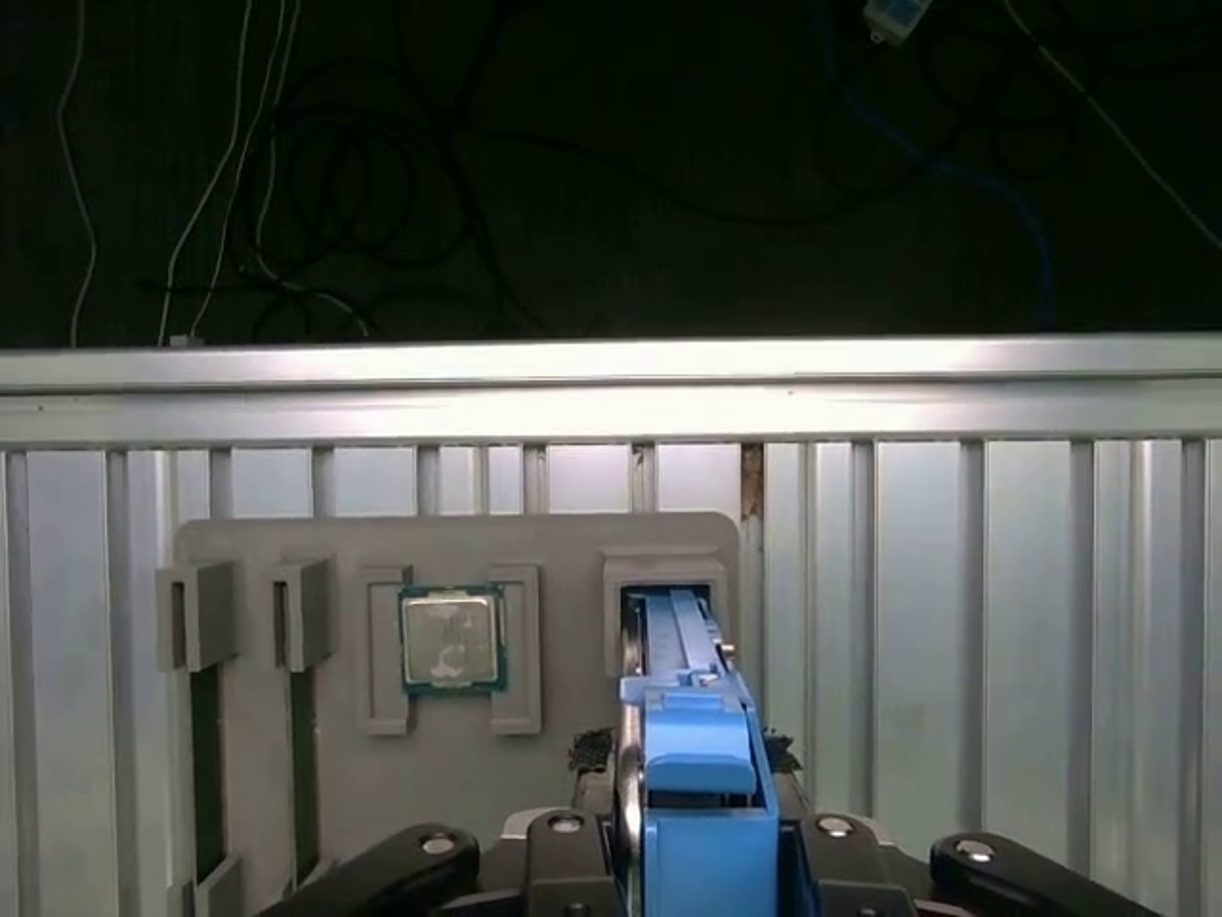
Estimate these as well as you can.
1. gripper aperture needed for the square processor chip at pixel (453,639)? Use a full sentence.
Width-wise, the square processor chip at pixel (453,639) comes in at 3.6 centimetres.
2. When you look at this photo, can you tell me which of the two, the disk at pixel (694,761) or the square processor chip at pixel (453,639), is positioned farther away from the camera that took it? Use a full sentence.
Comparing the square processor chip at pixel (453,639) and the disk at pixel (694,761), the more distant object is the square processor chip.
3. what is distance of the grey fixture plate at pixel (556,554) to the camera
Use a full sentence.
The grey fixture plate at pixel (556,554) has a depth from the camera of 26.9 centimetres.
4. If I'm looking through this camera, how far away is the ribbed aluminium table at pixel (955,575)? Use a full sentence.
The estimated depth of the ribbed aluminium table at pixel (955,575) from the camera is 27.4 centimetres.
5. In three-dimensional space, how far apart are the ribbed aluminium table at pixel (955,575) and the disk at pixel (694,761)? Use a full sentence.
The ribbed aluminium table at pixel (955,575) and the disk at pixel (694,761) are 19.0 centimetres apart.
